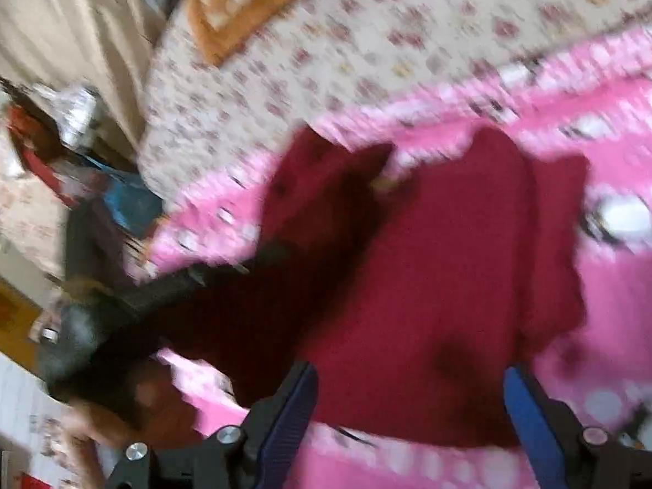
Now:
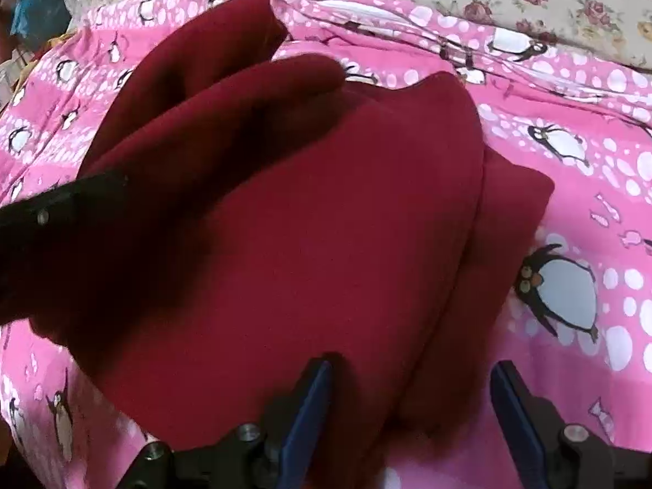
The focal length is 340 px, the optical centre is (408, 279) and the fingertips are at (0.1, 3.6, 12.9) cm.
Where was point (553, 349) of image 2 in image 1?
[632, 261]
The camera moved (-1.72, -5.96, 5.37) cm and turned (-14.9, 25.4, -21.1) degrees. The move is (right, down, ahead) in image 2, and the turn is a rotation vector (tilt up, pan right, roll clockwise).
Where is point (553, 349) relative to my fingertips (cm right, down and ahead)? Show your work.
Match in image 1: (632, 261)
Lens distortion: large, but it mostly cancels out here
Without the rotation = (632, 261) rotated by (14.9, -25.4, 21.1) degrees = (468, 227)
Shift in y = 227 − 349 = -122 px
Pixels from centre = 227 − 279 = -52 px
Depth = (focal length × move down − pixels from centre × move ahead) ÷ shift = (340 × (-5.96) − (-52) × 5.37) ÷ (-122) = (-2026.4 − (-279.24)) ÷ (-122) = -1747.16 ÷ (-122) = 14.3 cm
Right of the camera ≈ 6.7 cm
Down from the camera ≈ 3.2 cm
Offset = (right, down, depth) − fingertips = (6.7, 3.2, 14.3) − (0.1, 3.6, 12.9) = (6.6, -0.4, 1.4) cm
If I closed now, would that point be between the fingertips? no
